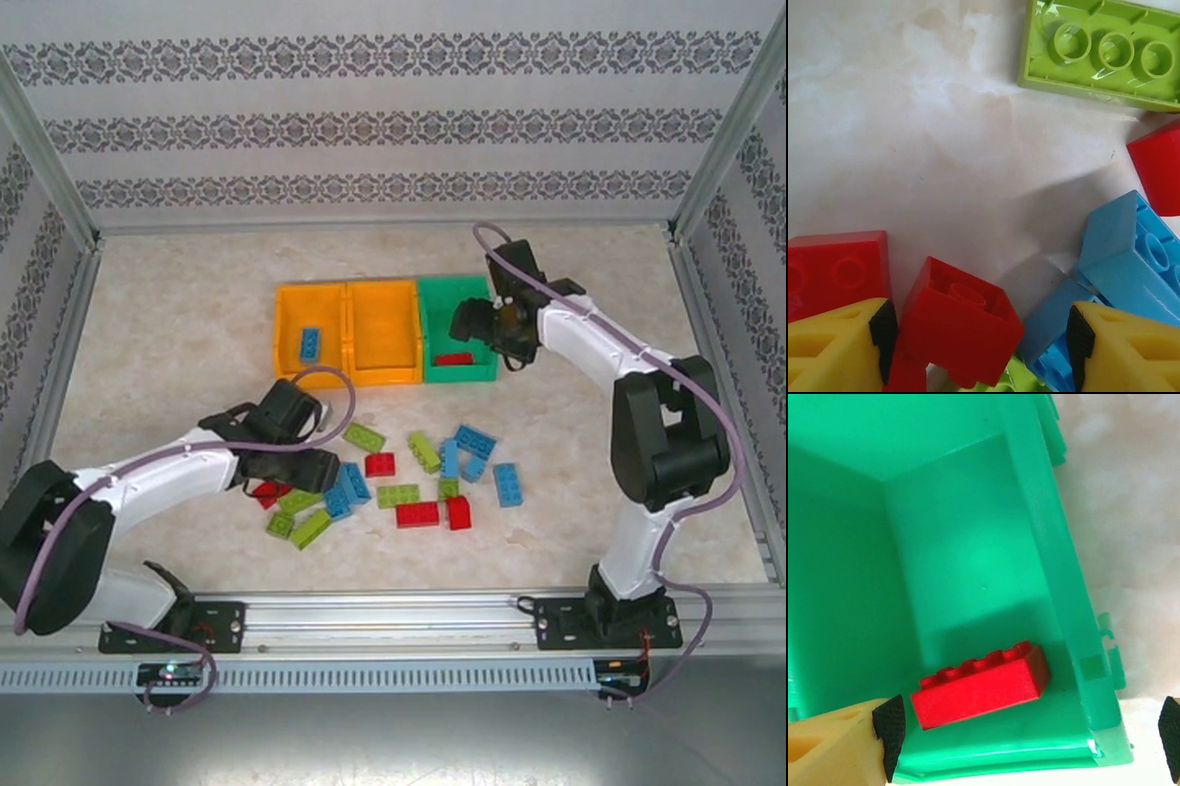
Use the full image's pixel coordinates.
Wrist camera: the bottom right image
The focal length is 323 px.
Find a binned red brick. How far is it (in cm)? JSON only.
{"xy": [981, 685], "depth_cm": 14.8}
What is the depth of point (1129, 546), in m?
0.160
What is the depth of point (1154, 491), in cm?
15.5
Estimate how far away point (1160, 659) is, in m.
0.159
